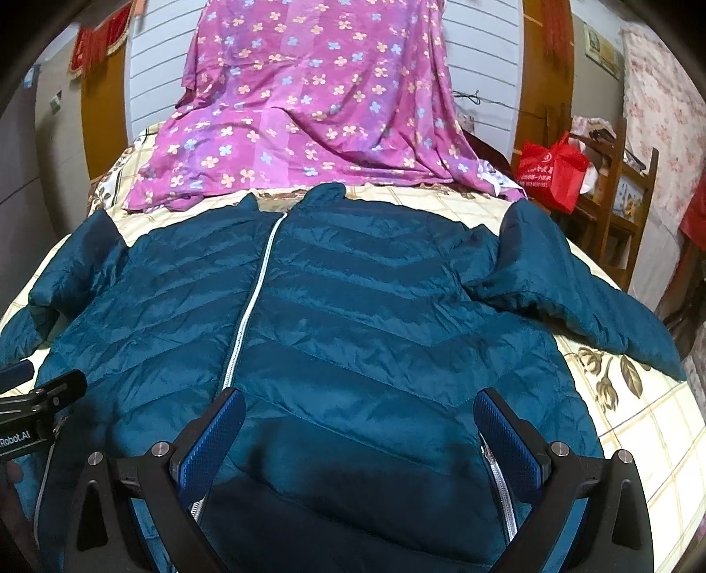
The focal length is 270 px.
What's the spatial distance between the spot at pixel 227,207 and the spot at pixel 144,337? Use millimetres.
In the real scene, the spot at pixel 227,207 and the spot at pixel 144,337 are separated by 280 mm, point to point.
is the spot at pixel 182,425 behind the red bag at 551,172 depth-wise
no
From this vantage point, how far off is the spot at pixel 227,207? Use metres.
In camera coordinates, the spot at pixel 227,207 has a depth of 0.394 m.
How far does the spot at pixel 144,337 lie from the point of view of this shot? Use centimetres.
The distance from the camera to the spot at pixel 144,337 is 19.9 cm.
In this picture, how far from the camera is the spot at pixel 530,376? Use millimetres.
The z-distance from the camera to the spot at pixel 530,376 is 178 mm.
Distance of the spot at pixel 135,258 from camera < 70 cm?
yes
